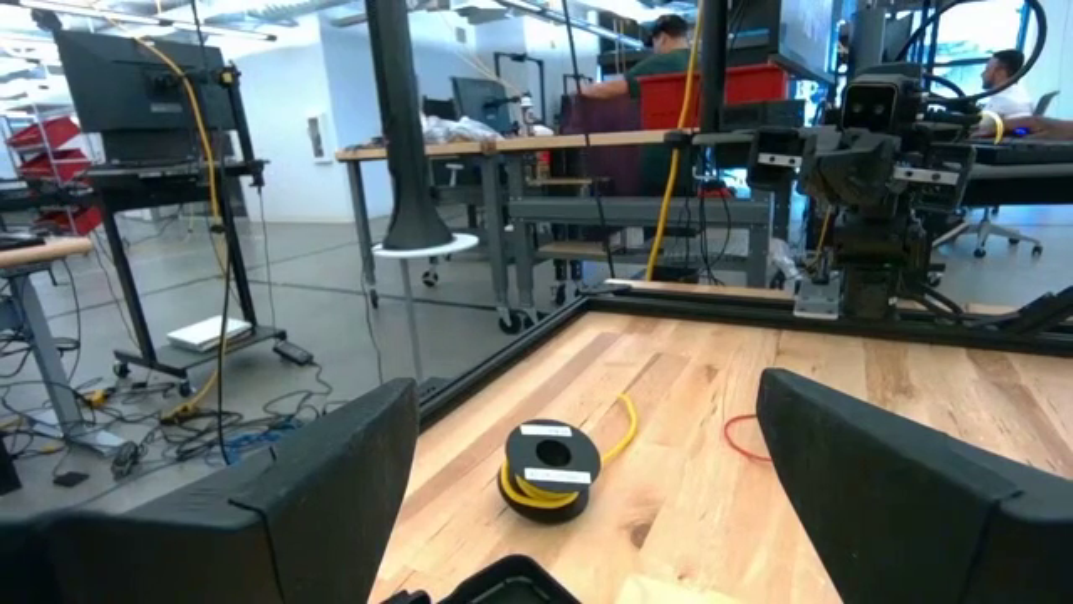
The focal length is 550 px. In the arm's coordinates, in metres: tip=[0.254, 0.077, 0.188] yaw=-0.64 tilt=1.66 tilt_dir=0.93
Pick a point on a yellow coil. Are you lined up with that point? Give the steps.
Yellow coil: at (550, 470)
Going straight down, the gripper lands: below the image
Offset right in the image ≈ -0.012 m
Offset up in the image ≈ 0.225 m
Image right, in the arm's axes = (cos(yaw), sin(yaw)) = (cos(-0.64), sin(-0.64)) = (0.802, -0.597)
Image up, in the arm's axes = (-sin(yaw), cos(yaw)) = (0.597, 0.802)
Move = offset right × image right + offset up × image up = -0.012 × (0.802, -0.597) + 0.225 × (0.597, 0.802) = (0.125, 0.188) m
Target = tip + move = (0.254, 0.077) + (0.125, 0.188) = (0.379, 0.265) m
Length of the move = √(0.125² + 0.188²) = 0.226 m
Lined up (within 0.02 m)? 0.226 ≥ 0.02, so no
